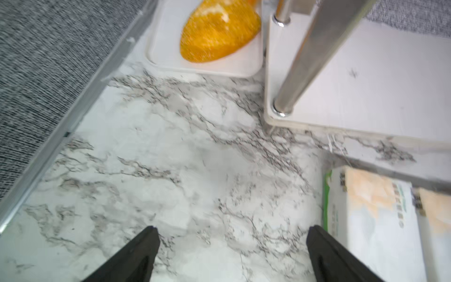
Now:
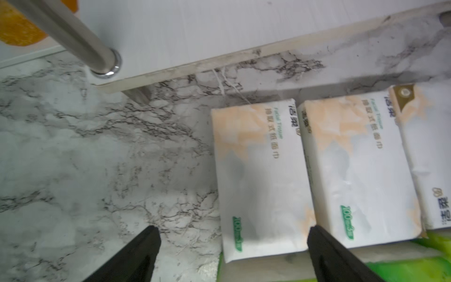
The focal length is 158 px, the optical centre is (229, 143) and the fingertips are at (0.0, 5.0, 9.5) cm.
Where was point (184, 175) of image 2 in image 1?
[289, 206]
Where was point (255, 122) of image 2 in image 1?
[385, 191]
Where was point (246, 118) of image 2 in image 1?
[377, 184]
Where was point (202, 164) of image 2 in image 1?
[306, 203]
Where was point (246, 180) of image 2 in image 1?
[376, 237]
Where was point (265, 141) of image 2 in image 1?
[393, 209]
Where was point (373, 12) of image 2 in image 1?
out of view
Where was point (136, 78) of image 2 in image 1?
[300, 124]
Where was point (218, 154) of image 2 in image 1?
[352, 204]
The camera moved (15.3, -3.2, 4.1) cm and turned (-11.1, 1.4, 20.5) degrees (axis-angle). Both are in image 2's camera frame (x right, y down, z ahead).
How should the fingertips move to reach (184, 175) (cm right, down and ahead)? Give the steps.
Same point in image 1: (289, 206)
Lens distortion: small
With the camera's turn undone = (289, 206) rotated by (11.1, -1.4, -20.5) degrees = (294, 150)
Shift in x = 294 − 184 = 110 px
Pixels from centre = 294 − 229 = 65 px
Depth = (focal length × move right − pixels from centre × move ahead) / shift = (158 × 15.3 − 65 × 4.1) / 110 = (2417.4 − 266.5) / 110 = 2150.9 / 110 = 19.6 cm
Right of the camera ≈ -5.6 cm
Down from the camera ≈ 3.7 cm
From the fingertips = (right, down, depth) − fingertips = (-5.6, 3.7, 19.6) − (0.0, 5.0, 9.5) = (-5.6, -1.3, 10.1) cm
Between the fingers? no
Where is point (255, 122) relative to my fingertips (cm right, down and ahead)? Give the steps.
Same point in image 1: (385, 191)
Lens distortion: small
With the camera's turn undone = (385, 191) rotated by (11.1, -1.4, -20.5) degrees = (378, 104)
Shift in x = 378 − 255 = 123 px
Pixels from centre = 378 − 229 = 149 px
Depth = (focal length × move right − pixels from centre × move ahead) / shift = (158 × 15.3 − 149 × 4.1) / 123 = (2417.4 − 610.9) / 123 = 1806.5 / 123 = 14.7 cm
Right of the camera ≈ 2.4 cm
Down from the camera ≈ -1.8 cm
From the fingertips = (right, down, depth) − fingertips = (2.4, -1.8, 14.7) − (0.0, 5.0, 9.5) = (2.4, -6.8, 5.2) cm
Between the fingers? no
